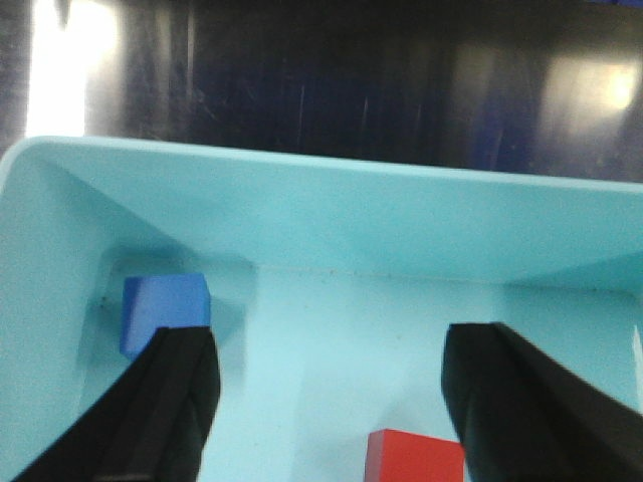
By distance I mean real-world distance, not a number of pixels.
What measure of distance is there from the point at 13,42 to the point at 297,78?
19.0 centimetres

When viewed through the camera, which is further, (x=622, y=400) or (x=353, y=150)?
(x=353, y=150)

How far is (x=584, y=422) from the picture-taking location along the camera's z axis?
7.5 centimetres

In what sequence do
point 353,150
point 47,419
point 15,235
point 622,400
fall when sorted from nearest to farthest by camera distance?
point 15,235 → point 47,419 → point 622,400 → point 353,150

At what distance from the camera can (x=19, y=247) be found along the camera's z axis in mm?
185

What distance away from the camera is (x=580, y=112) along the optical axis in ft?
1.208

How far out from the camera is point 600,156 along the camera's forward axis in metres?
0.352

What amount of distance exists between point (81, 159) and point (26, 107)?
0.152 m

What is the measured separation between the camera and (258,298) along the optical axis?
0.270m

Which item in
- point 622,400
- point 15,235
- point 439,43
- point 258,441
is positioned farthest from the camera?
point 439,43

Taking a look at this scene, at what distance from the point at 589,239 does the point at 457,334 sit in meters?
0.165

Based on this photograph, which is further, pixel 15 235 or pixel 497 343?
pixel 15 235

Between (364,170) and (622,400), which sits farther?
(622,400)

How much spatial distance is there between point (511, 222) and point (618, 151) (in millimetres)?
185

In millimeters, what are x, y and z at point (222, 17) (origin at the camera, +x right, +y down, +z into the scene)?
(-73, -152, 364)

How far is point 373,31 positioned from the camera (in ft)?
1.239

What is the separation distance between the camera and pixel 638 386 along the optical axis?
0.275m

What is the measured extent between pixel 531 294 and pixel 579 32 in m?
0.244

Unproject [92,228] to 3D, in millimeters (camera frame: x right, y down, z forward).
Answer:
(-109, 2, 236)

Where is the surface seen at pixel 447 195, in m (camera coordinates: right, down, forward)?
(0.053, -0.013, 0.210)

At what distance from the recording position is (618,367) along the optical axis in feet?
0.913

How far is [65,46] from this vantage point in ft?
1.099

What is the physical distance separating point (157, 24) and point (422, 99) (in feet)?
0.641
